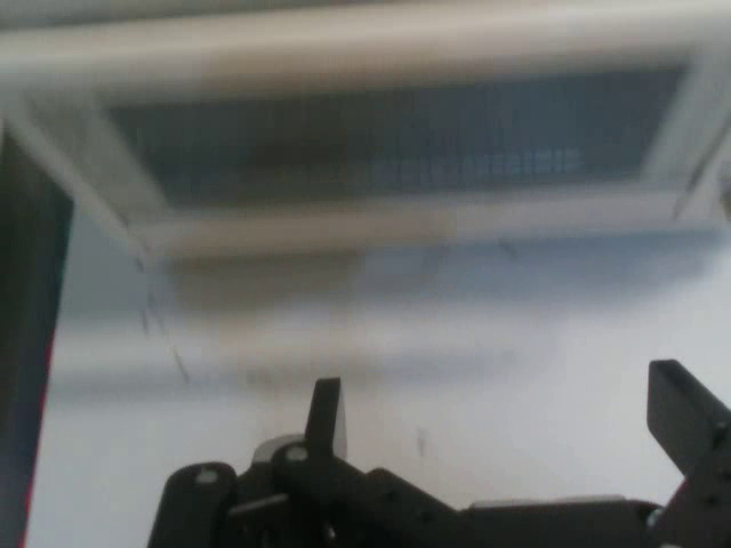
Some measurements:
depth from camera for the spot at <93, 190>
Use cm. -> 46.4 centimetres
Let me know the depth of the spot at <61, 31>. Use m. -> 0.357 metres
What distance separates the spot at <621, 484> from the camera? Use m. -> 0.477 metres
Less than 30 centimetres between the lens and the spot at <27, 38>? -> no
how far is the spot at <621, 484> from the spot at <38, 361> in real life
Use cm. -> 45.5 centimetres
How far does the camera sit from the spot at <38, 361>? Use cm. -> 56.5 centimetres
